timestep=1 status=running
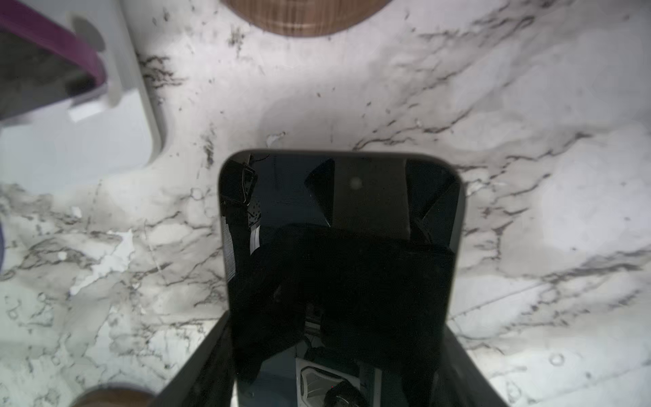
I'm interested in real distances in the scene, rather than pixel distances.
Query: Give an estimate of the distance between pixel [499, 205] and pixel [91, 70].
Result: approx. 5.5 in
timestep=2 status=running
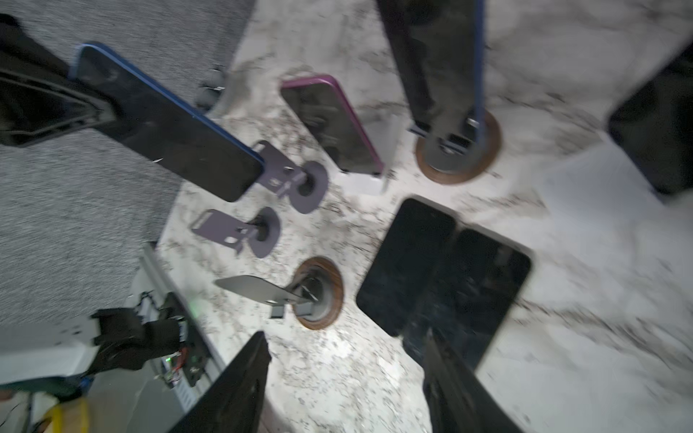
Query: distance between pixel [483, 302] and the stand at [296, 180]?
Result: approx. 10.5 in
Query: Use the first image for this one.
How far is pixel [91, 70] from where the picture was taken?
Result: approx. 2.6 in
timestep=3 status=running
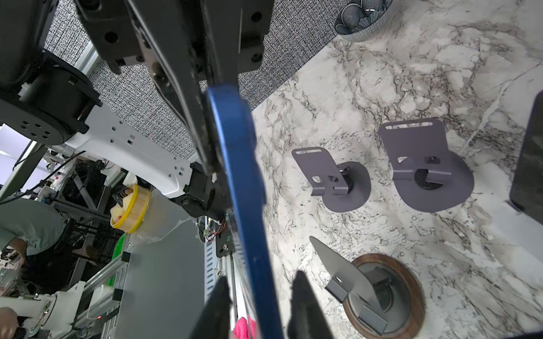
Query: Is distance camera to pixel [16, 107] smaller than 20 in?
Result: yep
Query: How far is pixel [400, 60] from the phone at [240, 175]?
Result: approx. 19.4 in
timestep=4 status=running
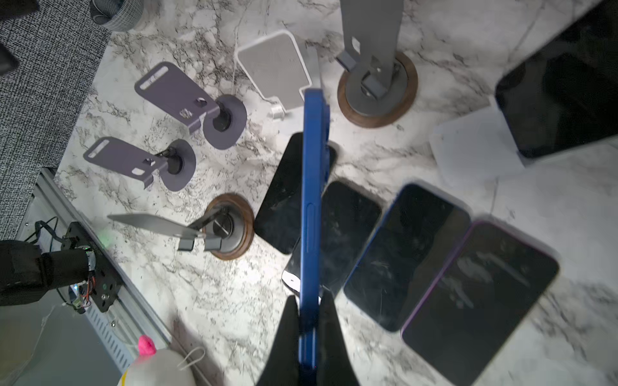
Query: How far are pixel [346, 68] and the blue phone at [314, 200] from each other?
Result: approx. 7.6 in
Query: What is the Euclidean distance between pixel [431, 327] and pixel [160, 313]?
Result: approx. 15.8 in
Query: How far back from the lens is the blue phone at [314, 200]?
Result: approx. 3.2 in
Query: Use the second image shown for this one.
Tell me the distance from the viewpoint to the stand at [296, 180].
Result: approx. 14.0 in
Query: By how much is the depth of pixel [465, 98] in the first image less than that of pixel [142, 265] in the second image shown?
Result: 23.1 in
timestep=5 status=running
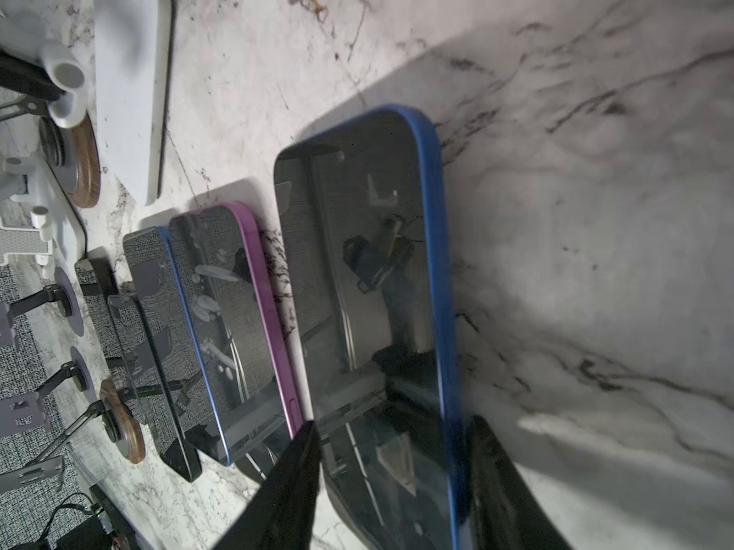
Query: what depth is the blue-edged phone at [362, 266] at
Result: approx. 3.6 in
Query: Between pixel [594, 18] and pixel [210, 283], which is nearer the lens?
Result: pixel [594, 18]
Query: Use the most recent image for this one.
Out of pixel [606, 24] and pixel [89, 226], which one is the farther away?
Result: pixel [89, 226]
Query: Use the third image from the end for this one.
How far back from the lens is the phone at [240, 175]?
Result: approx. 2.5 in
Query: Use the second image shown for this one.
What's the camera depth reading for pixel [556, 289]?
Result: approx. 8.6 in
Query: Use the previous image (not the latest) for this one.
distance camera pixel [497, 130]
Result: approx. 8.5 in
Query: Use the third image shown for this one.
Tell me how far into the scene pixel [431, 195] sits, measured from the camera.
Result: approx. 13.2 in
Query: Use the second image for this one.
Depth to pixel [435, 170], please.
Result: approx. 11.5 in
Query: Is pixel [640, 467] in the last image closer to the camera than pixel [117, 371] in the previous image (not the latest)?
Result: yep
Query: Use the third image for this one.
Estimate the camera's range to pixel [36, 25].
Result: approx. 7.5 in
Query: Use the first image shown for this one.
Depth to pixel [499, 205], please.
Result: approx. 3.4 in
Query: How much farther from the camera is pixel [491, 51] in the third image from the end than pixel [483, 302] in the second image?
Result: 4.8 in
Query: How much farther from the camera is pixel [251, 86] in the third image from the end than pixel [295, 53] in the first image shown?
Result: 25.0 in
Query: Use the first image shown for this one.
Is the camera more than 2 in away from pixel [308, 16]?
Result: yep
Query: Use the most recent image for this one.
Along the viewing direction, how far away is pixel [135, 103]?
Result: approx. 6.4 in
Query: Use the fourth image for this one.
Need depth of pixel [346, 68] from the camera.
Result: approx. 9.0 in
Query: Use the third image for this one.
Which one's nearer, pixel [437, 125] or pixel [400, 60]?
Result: pixel [437, 125]
